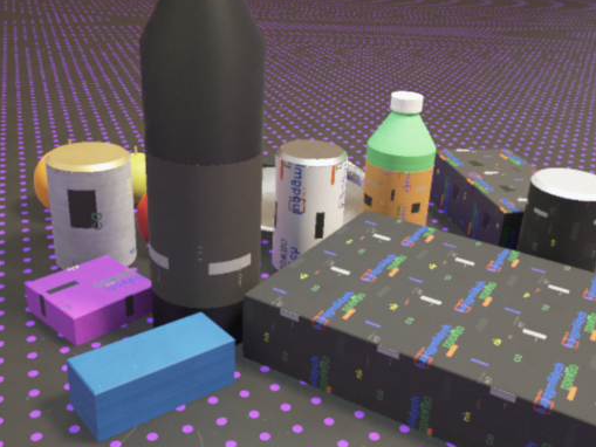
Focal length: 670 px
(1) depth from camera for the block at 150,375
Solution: 44cm
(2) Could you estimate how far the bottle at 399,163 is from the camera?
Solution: 64cm
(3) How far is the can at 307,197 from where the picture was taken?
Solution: 60cm
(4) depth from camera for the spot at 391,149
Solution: 65cm
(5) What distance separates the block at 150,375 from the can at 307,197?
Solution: 23cm
